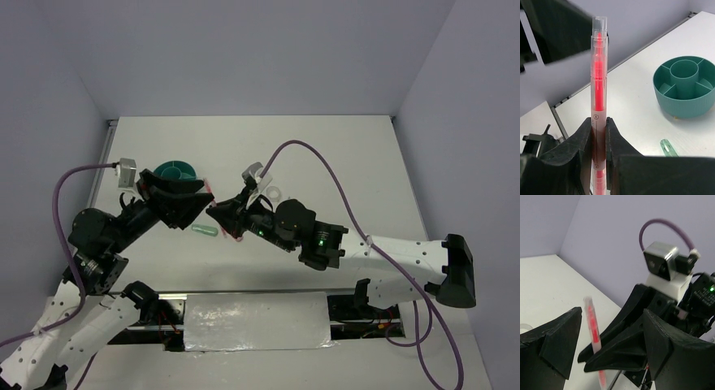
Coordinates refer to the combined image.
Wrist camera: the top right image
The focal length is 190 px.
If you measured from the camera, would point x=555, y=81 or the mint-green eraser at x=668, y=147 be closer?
The mint-green eraser at x=668, y=147.
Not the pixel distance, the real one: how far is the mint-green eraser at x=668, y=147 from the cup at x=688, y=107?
Approx. 10.6 centimeters.
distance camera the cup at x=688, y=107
Approx. 43.1 centimeters.
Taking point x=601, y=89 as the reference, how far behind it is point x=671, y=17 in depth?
Approx. 68.2 centimeters.
